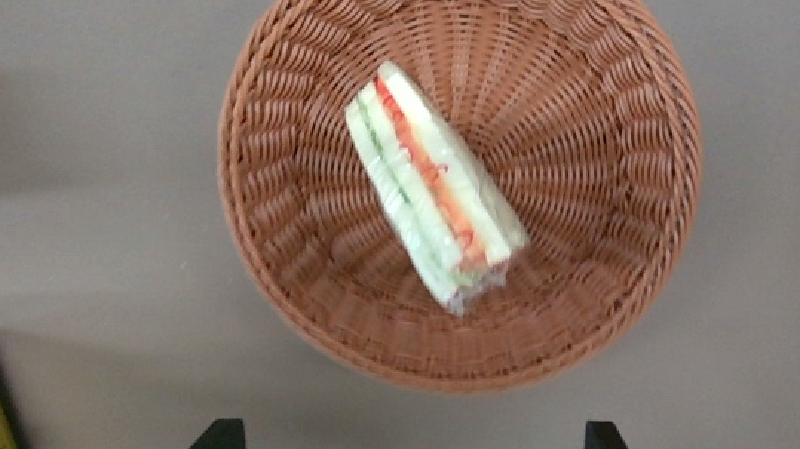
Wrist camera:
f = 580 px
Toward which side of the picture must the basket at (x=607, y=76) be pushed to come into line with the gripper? left
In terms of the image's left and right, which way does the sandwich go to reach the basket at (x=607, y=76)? right
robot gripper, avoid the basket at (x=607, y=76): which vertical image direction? down
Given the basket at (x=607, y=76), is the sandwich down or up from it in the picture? down
